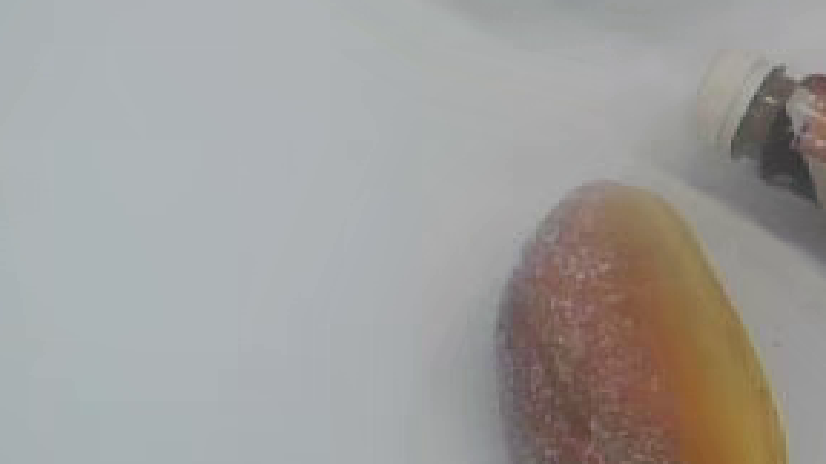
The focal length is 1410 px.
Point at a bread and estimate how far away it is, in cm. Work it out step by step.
Location: (629, 396)
Opposite edges: (500, 366), (761, 366)
Span in the image = 761 - 500 = 261 px
Physical span ≈ 6.8 cm
Distance = focal length × physical span / span in the image = 1410 × 6.8 / 261 = 36.7 cm
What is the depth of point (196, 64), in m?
0.489
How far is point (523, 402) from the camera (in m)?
0.370
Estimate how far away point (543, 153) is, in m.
0.470
